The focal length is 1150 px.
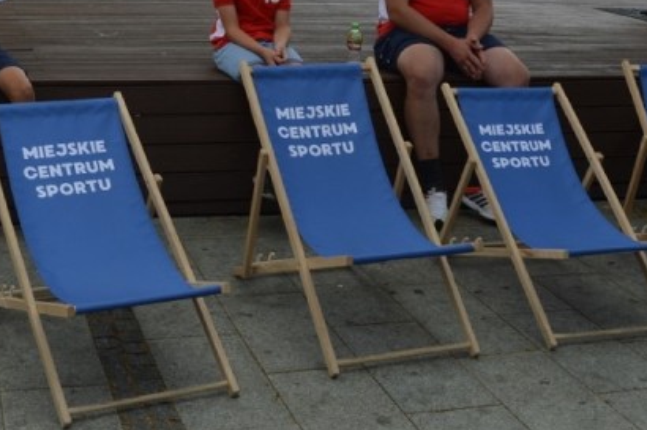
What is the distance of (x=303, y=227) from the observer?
4797 millimetres

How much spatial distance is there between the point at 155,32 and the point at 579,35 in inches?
132

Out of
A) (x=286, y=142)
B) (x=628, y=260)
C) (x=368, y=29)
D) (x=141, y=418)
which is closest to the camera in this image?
(x=141, y=418)

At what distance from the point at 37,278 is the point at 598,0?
8.67m

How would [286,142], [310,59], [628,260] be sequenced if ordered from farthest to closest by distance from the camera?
[310,59] → [628,260] → [286,142]

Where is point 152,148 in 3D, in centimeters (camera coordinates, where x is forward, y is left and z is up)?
(615, 92, 36)

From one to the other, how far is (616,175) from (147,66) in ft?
9.53

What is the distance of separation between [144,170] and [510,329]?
1.71m

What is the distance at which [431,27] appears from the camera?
616 cm

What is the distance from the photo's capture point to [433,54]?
20.1 feet

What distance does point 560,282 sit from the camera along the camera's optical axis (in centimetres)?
565

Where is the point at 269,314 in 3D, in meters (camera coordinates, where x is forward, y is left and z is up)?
(5.05, 0.24, -0.43)

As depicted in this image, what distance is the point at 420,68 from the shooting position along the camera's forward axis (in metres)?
6.06

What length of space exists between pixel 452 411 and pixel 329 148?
57.5 inches

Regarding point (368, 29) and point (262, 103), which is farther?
point (368, 29)

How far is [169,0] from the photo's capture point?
1010cm

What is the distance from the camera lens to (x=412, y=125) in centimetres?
615

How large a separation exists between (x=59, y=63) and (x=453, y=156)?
233 centimetres

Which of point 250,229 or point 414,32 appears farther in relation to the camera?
point 414,32

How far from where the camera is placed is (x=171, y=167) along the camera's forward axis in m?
6.19

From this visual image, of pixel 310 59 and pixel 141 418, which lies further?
pixel 310 59

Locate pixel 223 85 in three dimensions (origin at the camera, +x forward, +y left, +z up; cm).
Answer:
(612, 54, 69)

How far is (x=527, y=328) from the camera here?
5.06 m
